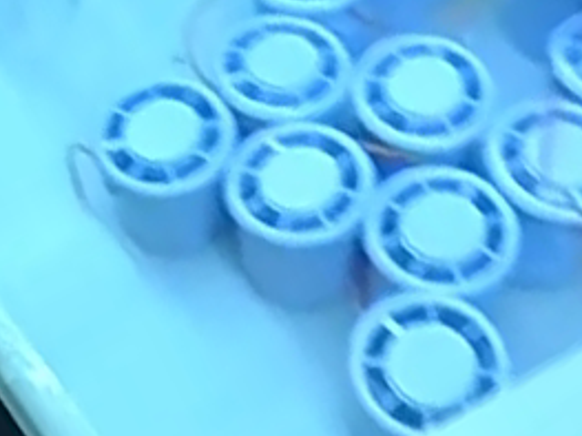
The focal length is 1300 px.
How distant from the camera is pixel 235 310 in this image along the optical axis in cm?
54.4

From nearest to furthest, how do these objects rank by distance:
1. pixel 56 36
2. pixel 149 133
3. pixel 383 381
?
pixel 383 381 < pixel 149 133 < pixel 56 36

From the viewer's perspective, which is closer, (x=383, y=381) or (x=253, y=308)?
(x=383, y=381)

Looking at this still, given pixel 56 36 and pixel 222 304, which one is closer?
pixel 222 304

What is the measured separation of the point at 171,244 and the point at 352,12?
0.13m

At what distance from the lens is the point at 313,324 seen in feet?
1.75

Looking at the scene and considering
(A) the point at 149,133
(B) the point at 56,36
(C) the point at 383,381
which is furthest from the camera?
(B) the point at 56,36

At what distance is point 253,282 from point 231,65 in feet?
0.30

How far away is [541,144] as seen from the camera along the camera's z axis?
510mm

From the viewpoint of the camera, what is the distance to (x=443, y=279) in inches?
19.11

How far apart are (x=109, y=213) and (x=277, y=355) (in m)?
0.10

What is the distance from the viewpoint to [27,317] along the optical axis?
54.8cm

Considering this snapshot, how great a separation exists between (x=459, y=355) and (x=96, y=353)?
0.524 feet

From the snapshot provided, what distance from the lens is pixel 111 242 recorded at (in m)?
0.56

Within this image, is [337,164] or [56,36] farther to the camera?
[56,36]

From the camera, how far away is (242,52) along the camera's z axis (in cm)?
53.8

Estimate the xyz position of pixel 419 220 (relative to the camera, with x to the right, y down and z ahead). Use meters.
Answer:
(0.048, 0.001, 0.498)

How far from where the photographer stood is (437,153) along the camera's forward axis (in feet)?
1.69

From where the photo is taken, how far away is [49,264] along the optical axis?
1.831ft

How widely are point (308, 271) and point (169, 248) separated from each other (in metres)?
0.06

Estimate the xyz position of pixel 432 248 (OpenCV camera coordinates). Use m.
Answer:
(0.053, 0.011, 0.492)

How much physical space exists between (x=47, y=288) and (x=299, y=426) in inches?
4.86

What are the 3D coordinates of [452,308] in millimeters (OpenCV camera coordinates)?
(58, 33, 476)
